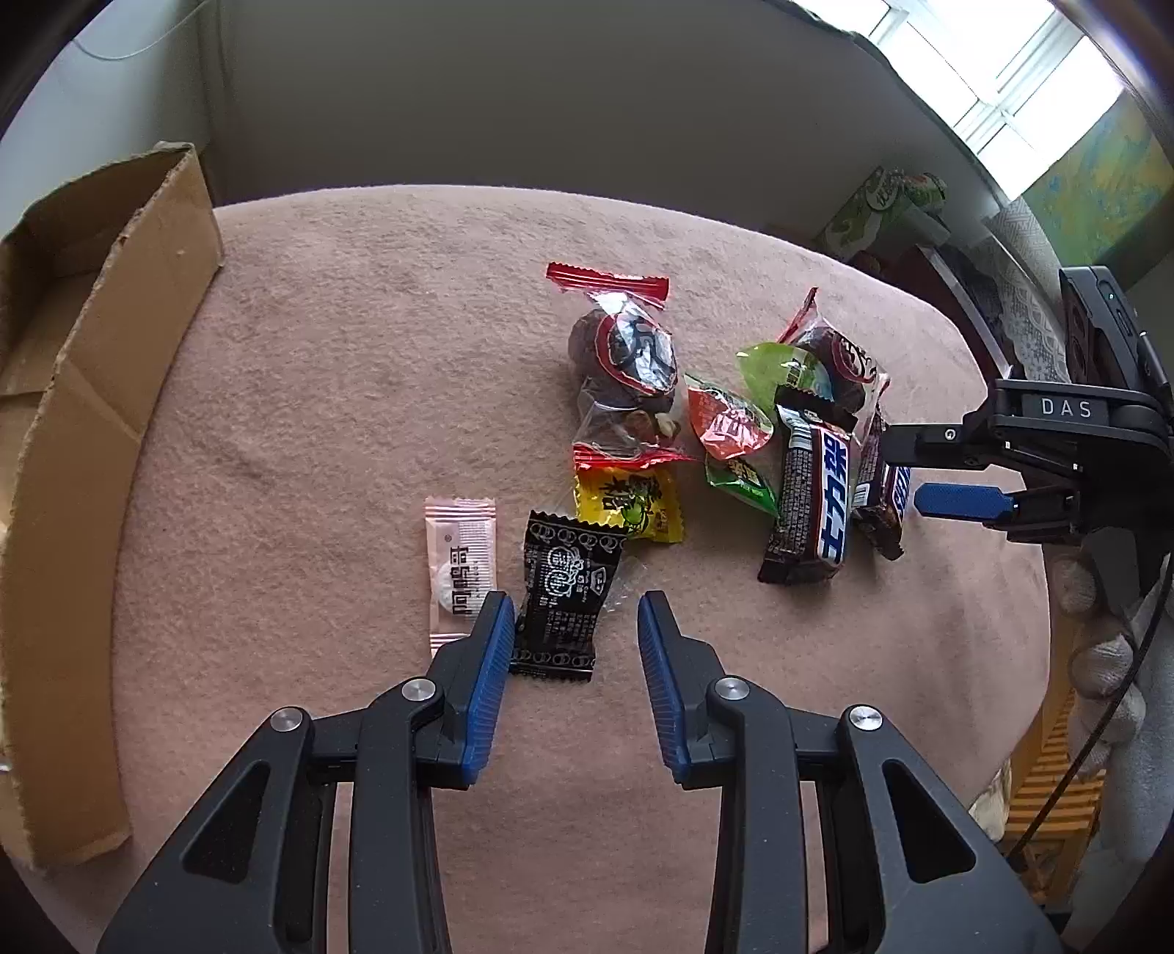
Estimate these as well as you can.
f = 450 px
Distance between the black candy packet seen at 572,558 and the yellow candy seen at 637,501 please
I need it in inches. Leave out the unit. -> 1.2
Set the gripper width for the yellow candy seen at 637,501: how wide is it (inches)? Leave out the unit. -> 0.8
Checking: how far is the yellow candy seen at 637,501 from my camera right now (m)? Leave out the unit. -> 0.143
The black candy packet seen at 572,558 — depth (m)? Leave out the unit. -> 0.126
